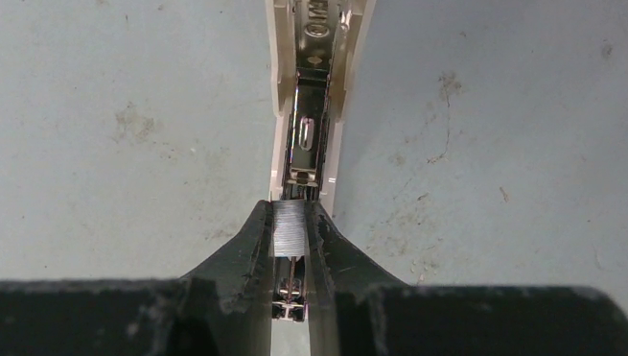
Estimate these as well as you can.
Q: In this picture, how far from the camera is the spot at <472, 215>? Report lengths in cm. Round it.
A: Approximately 20cm
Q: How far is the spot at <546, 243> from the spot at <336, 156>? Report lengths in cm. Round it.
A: Approximately 11cm
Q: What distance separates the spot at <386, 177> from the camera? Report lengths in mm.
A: Approximately 194mm
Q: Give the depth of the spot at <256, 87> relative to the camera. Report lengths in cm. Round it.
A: Approximately 19cm
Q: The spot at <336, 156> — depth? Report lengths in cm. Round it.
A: Approximately 19cm
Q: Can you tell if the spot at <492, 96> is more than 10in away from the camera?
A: No
